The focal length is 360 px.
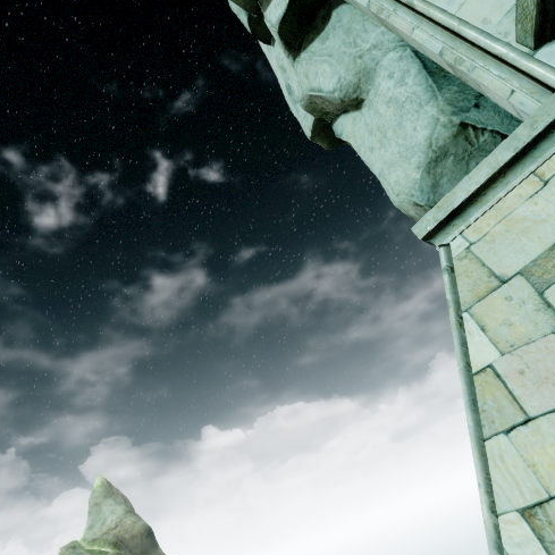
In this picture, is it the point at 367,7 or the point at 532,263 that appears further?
the point at 367,7

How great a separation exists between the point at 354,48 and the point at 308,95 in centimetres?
124

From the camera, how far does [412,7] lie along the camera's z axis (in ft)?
12.3

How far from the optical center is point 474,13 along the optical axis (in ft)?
10.6

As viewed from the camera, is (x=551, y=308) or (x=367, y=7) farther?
(x=367, y=7)

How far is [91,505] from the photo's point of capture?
38.0 metres

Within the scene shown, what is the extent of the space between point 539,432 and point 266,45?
31.2ft

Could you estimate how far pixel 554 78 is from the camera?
2.67 meters

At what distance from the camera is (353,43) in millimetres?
5496

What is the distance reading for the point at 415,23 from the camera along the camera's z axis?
3.83 m

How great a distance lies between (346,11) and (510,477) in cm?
616

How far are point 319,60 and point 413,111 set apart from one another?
6.77 ft

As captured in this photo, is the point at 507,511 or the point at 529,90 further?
the point at 529,90

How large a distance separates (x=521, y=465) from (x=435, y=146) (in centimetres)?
364

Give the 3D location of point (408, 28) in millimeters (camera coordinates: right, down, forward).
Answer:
(1348, -2584, 3938)

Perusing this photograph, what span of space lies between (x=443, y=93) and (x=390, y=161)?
0.99 meters

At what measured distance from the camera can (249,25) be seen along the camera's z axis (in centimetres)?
796

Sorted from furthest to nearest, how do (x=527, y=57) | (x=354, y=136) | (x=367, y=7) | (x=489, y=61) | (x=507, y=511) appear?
(x=354, y=136) > (x=367, y=7) > (x=489, y=61) > (x=527, y=57) > (x=507, y=511)

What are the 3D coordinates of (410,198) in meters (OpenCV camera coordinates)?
(1.76, -1.05, 4.98)

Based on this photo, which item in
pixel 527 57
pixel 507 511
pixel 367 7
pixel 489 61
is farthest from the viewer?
pixel 367 7

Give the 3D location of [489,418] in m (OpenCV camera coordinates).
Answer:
(1.52, 1.02, 2.66)

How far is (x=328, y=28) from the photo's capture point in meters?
5.87
